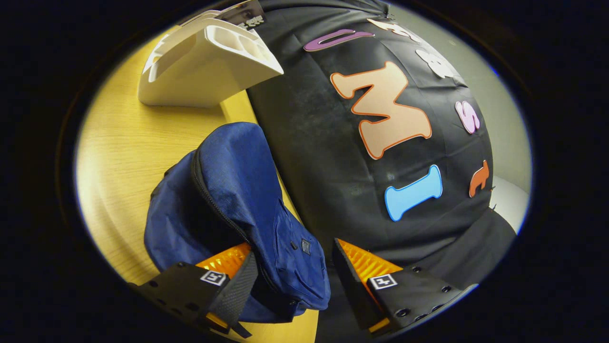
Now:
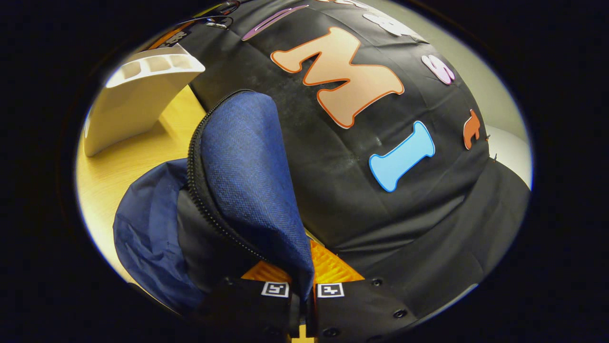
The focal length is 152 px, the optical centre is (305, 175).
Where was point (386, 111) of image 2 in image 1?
[411, 151]
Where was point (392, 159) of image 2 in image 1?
[404, 193]
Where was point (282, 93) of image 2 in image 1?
[331, 113]
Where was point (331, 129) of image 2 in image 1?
[362, 157]
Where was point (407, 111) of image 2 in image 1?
[428, 154]
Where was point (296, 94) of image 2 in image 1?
[342, 118]
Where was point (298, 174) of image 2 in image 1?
[322, 188]
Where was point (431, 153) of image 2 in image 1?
[437, 195]
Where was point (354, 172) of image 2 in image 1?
[370, 198]
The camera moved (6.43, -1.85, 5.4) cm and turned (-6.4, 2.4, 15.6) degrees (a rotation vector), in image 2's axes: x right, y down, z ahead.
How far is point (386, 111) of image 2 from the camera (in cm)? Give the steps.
Match in image 1: (411, 151)
Lens distortion: too large to triangulate
Depth by eye: about 39.5 cm
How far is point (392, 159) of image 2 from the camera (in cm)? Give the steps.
Match in image 1: (404, 193)
Lens distortion: too large to triangulate
Depth by eye: about 44.6 cm
